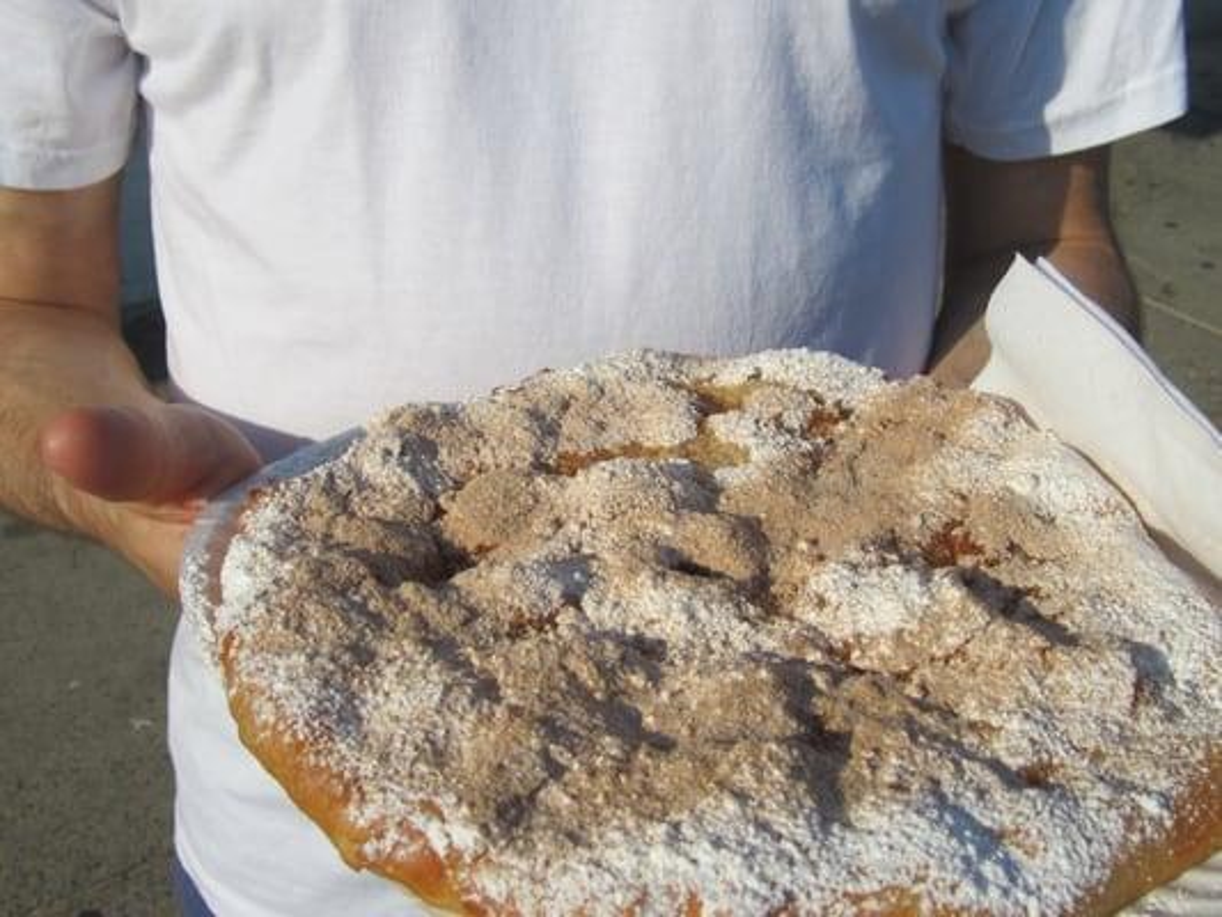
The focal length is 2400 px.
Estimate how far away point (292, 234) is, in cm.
78.0
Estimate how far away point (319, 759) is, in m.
0.587
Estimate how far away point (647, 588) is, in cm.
63.3
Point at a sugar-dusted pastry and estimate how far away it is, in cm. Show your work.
Position in the image: (723, 654)
Edge pixels: (207, 613), (1218, 688)
Size in pixels = √((1218 − 207)² + (688 − 613)²) = 1014 px
Real size ≈ 26.0 cm
Distance = focal length × real size / size in pixels = 2400 × 26.0 / 1014 = 61.5 cm
